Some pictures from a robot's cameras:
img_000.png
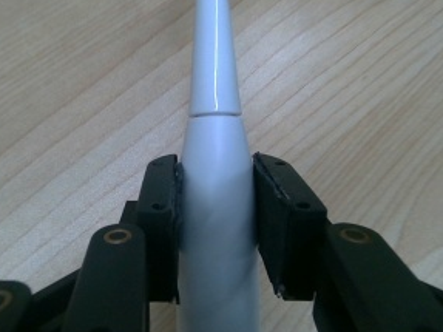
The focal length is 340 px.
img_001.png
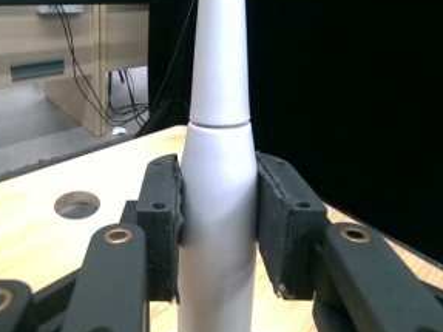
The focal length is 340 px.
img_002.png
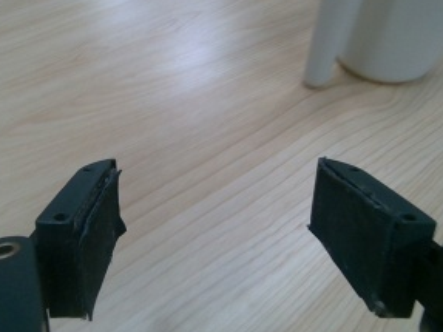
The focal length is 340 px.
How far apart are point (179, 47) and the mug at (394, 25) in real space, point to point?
~6.2 inches

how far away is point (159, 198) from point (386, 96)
~7.1 inches

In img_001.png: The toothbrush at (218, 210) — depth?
~3.7 inches

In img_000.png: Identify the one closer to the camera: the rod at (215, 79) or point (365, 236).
point (365, 236)

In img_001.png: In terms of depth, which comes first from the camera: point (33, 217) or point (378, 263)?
point (378, 263)

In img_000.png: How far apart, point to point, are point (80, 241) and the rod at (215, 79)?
~3.1 inches

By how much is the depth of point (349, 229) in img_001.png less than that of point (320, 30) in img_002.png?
5.9 inches

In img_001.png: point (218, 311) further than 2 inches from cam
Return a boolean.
true

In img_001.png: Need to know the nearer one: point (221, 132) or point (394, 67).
point (221, 132)

